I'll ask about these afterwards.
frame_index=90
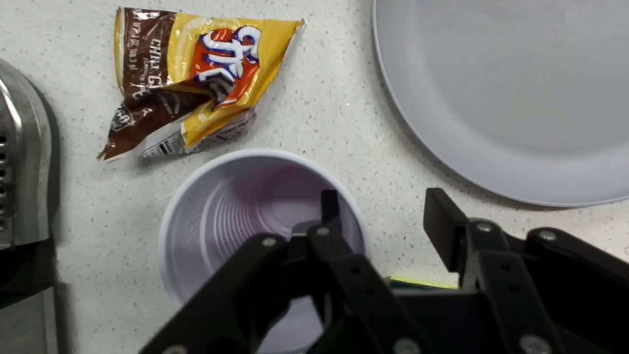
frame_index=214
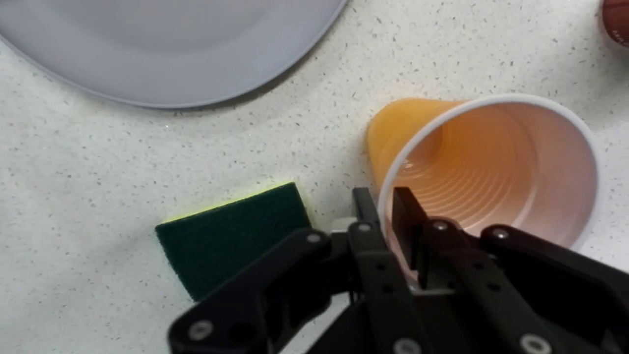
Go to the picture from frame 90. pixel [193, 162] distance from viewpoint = 27.0 centimeters
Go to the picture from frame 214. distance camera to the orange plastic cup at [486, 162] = 20.8 centimeters
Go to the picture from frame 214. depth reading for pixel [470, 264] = 9.8 centimeters
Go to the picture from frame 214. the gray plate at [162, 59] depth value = 23.3 centimeters
